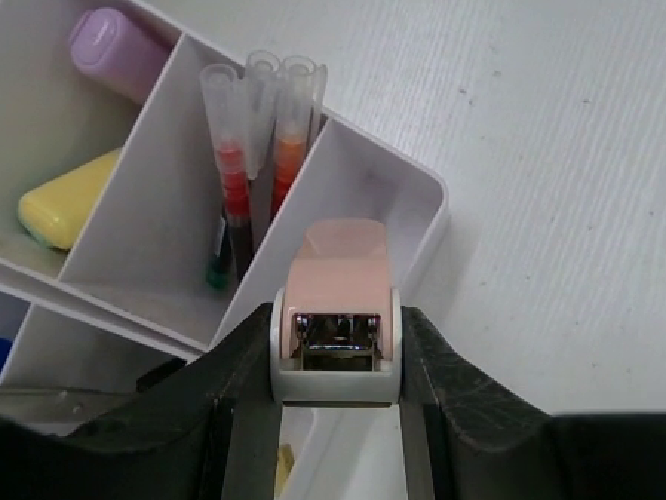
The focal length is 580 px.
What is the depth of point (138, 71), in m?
0.20
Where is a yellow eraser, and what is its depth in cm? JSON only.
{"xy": [57, 208], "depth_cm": 18.9}
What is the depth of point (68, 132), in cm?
21.9
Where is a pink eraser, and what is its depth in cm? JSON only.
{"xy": [116, 52], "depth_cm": 18.9}
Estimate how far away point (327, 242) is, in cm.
14.2
